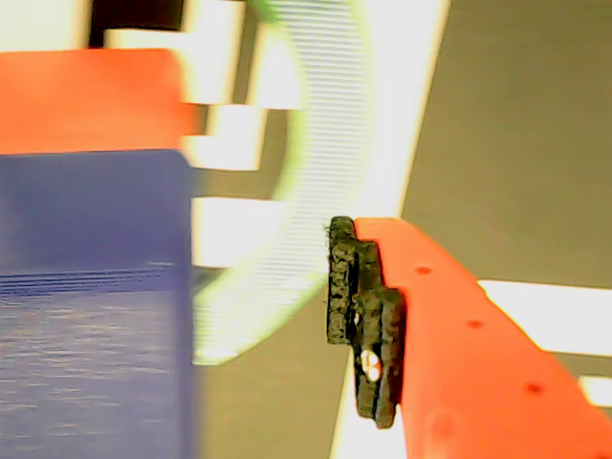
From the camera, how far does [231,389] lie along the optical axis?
8.3 centimetres

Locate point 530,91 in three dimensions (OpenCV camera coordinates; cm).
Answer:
(2.3, -1.5, 6.9)

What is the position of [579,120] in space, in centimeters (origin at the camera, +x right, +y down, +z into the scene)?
(2.9, -1.2, 7.1)

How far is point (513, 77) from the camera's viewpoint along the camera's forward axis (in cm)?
6.8

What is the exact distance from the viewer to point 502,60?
0.221 ft

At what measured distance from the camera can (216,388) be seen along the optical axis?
8.3 cm

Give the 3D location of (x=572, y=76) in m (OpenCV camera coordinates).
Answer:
(0.027, -0.017, 0.069)

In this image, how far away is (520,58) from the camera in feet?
0.221

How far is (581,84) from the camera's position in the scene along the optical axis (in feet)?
0.227

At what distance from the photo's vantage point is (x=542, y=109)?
0.230 feet

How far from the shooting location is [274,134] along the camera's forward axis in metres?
0.069

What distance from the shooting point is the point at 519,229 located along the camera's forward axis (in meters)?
0.076
